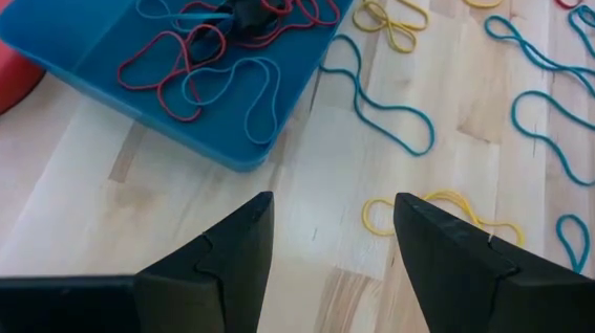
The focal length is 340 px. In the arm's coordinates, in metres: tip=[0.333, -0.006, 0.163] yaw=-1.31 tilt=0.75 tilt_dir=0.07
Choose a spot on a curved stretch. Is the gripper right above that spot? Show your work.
Curved stretch: pixel (370, 6)
Spot straight below the gripper: (282, 251)
Error right in the picture ≈ 0.080 m
Error up in the picture ≈ 0.232 m
Picture right, in the arm's axes = (cos(yaw), sin(yaw)) = (cos(-1.31), sin(-1.31)) = (0.258, -0.966)
Picture up, in the arm's axes = (-sin(yaw), cos(yaw)) = (0.966, 0.258)
Move = error right × picture right + error up × picture up = 0.080 × (0.258, -0.966) + 0.232 × (0.966, 0.258) = (0.245, -0.017) m
New position = tip + move = (0.333, -0.006) + (0.245, -0.017) = (0.578, -0.023) m
Length of the move = √(0.245² + (-0.017)²) = 0.246 m
Lined up (within 0.02 m)? 0.246 ≥ 0.02, so no
